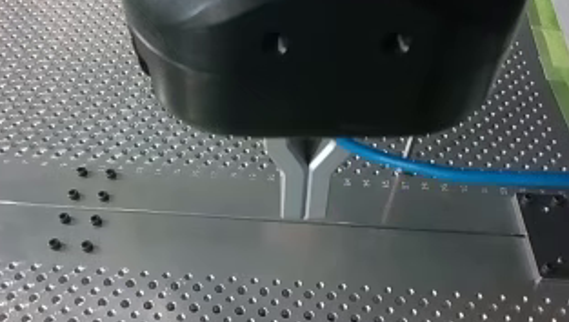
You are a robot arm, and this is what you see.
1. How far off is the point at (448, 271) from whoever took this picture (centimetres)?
That's 51.2 cm.
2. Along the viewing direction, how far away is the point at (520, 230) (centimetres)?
Depth: 54.7 cm.
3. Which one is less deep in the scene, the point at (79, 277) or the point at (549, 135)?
The closer one is the point at (79, 277).
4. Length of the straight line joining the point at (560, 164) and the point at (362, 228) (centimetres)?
They're about 23.9 cm apart.
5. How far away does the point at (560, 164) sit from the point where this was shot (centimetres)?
60.9 cm.
